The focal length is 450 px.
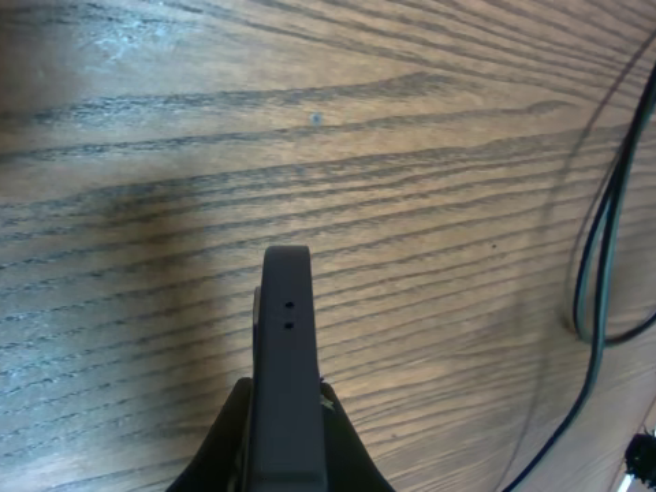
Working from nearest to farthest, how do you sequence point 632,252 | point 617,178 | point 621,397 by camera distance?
point 617,178 < point 632,252 < point 621,397

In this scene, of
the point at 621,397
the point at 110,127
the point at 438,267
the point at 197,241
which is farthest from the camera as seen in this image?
the point at 621,397

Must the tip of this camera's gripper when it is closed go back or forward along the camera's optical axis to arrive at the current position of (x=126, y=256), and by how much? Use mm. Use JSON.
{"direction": "forward", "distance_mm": 18}

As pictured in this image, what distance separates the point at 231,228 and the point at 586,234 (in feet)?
0.68

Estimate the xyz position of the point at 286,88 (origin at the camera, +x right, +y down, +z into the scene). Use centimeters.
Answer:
(-1.2, -4.3, 12.1)

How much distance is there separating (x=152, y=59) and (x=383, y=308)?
120 mm

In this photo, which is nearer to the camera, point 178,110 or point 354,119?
point 178,110

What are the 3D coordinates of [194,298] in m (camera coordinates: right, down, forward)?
(-0.039, 0.015, 0.128)

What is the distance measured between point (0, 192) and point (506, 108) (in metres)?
0.17

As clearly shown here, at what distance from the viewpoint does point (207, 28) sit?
104 mm

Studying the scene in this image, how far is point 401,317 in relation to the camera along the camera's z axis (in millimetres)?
186

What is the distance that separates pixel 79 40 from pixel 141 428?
110mm

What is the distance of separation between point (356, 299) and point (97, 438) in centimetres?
9.6

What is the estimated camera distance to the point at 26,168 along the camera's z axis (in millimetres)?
93

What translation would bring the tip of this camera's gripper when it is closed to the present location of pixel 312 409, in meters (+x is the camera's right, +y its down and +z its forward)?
(0.006, -0.007, -0.023)

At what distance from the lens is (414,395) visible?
214 millimetres

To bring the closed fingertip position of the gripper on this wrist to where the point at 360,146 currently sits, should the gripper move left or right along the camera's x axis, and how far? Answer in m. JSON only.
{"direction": "right", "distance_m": 0.019}

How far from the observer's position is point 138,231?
0.11m

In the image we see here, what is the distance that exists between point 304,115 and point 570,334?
0.792ft

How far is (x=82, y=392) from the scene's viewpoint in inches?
4.68

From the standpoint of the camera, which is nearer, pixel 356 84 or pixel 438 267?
pixel 356 84

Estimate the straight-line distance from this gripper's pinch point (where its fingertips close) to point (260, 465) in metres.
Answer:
0.03

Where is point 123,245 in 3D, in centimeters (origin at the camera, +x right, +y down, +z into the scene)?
(-5.3, 0.0, 11.1)

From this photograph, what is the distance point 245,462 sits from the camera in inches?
2.42

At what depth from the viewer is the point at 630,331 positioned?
341 mm

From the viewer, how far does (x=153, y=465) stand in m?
0.14

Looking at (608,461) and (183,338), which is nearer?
(183,338)
